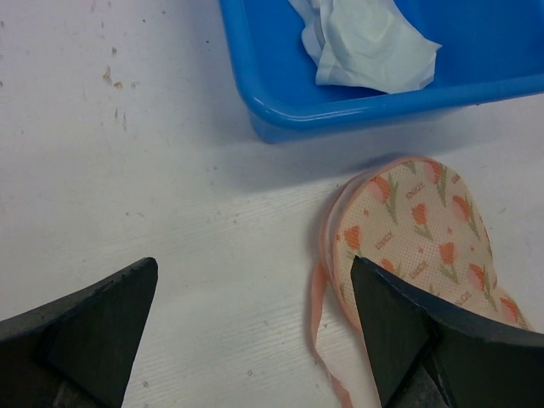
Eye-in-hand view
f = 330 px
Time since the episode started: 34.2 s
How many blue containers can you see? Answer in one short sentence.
You can see one blue container.

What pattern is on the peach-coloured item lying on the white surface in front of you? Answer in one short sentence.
It has a pattern of orange-pink tulips with green stems.

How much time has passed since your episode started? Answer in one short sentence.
34.2 s have passed since the episode started.

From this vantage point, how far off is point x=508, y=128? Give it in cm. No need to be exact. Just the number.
43

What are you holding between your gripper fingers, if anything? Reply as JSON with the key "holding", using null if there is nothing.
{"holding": null}

